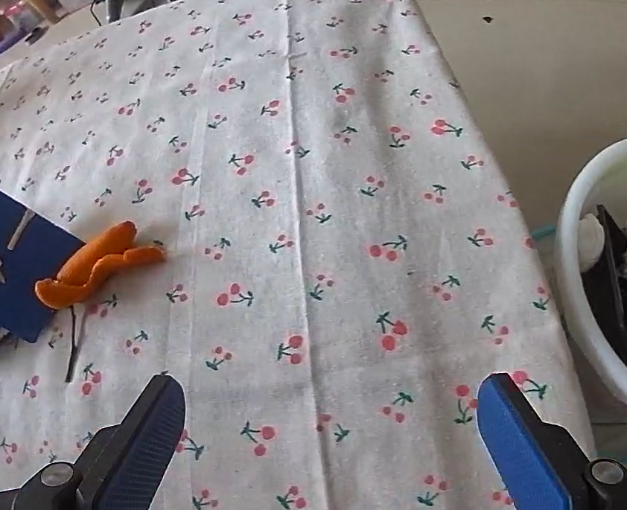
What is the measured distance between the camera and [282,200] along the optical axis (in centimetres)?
24.4

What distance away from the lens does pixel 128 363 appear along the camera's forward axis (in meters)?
0.219

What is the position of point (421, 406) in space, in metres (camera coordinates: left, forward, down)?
(-0.046, 0.186, 0.065)

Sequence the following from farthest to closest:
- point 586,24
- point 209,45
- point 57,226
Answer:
point 586,24, point 209,45, point 57,226

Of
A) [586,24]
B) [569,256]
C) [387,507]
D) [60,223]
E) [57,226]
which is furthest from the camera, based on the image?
[586,24]

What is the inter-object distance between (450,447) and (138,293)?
0.175m

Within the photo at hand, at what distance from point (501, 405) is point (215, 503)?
5.62 inches

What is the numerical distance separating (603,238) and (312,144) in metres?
0.187

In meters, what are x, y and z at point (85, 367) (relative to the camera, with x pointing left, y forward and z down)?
(0.124, 0.222, 0.060)

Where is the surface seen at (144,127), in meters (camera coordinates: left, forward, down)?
(0.118, 0.294, -0.088)

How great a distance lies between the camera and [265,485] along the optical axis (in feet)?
0.591

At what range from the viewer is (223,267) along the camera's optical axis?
0.233m

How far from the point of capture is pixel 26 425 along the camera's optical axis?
0.696 feet

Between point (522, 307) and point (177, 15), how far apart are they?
0.356 meters

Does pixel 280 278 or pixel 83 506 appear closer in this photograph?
pixel 83 506

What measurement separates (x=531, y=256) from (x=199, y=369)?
0.172 m

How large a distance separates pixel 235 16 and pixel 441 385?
312 mm

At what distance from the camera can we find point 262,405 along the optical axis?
7.77 inches

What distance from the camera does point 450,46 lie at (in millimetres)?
729

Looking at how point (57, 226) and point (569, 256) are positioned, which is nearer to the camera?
point (569, 256)

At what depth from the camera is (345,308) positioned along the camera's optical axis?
0.692ft

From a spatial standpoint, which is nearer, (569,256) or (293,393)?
(293,393)

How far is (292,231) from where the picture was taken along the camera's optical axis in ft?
0.769
